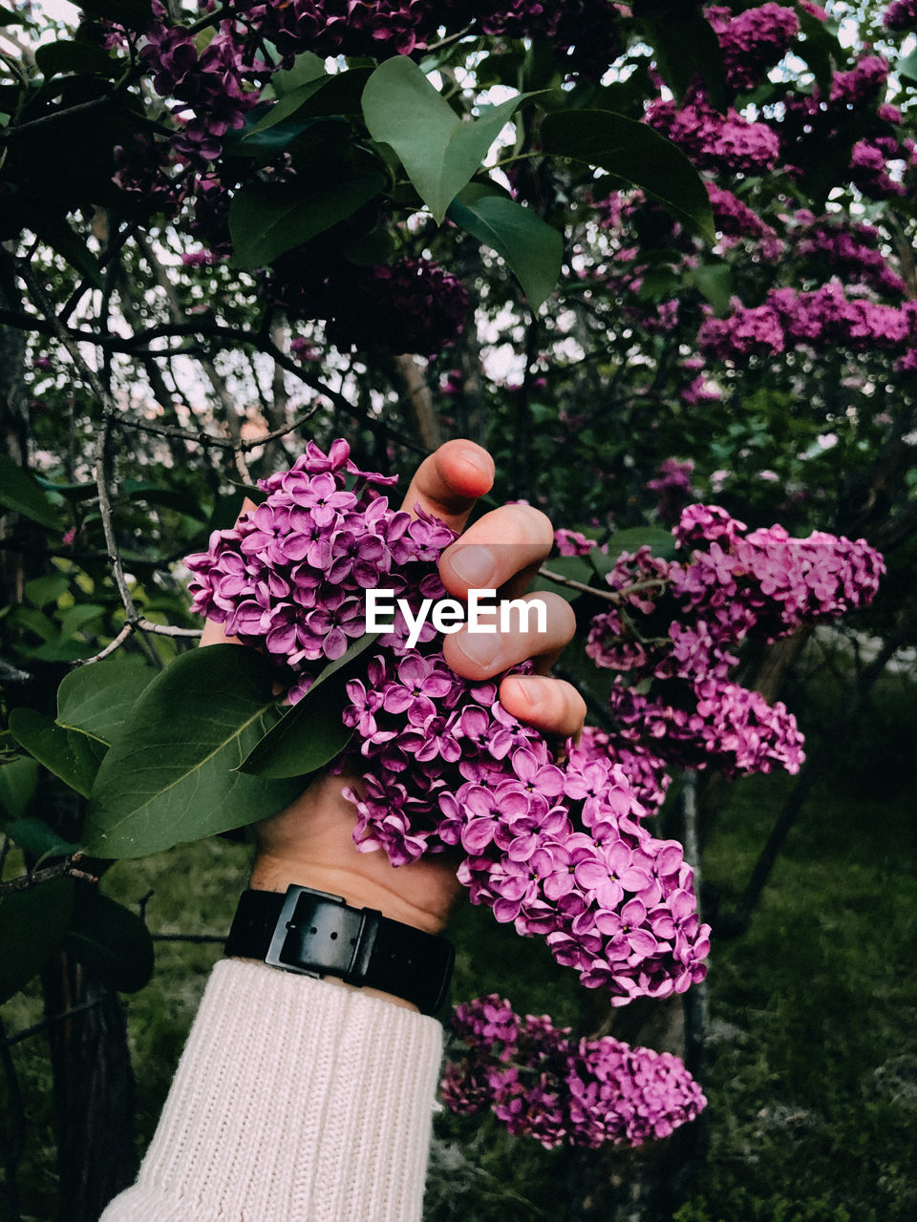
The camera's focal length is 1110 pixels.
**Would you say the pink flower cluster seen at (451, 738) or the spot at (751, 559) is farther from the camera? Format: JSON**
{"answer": "spot at (751, 559)"}

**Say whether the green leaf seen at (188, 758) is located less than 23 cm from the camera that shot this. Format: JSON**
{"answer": false}

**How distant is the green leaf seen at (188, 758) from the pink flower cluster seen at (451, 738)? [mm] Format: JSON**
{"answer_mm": 74}

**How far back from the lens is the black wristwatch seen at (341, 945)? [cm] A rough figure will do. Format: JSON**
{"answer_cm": 33}

